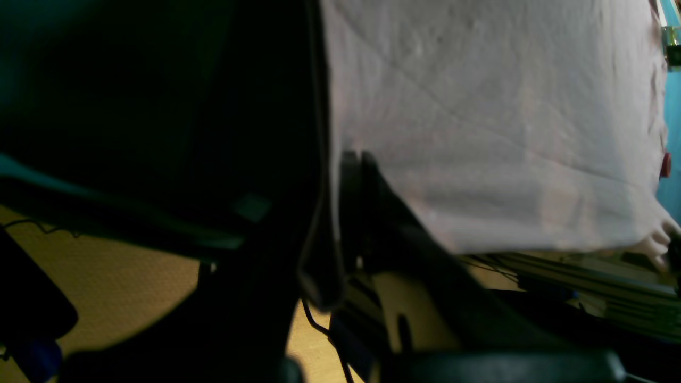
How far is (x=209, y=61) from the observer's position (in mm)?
109

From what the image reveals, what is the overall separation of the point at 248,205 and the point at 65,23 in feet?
0.263

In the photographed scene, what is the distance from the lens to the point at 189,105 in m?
0.107

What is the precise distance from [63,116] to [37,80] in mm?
12

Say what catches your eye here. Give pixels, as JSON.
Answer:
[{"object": "fabric", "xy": [478, 132]}]

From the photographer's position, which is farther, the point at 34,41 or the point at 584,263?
the point at 584,263

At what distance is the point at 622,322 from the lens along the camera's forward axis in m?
0.733

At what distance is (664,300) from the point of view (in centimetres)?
66.2

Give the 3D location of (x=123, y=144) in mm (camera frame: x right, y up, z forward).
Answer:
(-76, 17, 98)

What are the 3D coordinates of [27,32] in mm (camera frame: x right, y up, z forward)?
(-94, 48, 82)

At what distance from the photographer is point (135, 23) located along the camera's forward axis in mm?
96

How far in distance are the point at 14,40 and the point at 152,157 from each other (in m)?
0.047

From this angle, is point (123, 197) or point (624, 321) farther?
point (624, 321)

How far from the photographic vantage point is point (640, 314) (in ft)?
2.302

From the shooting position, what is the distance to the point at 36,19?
0.272ft

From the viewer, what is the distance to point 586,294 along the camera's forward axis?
2.617 ft
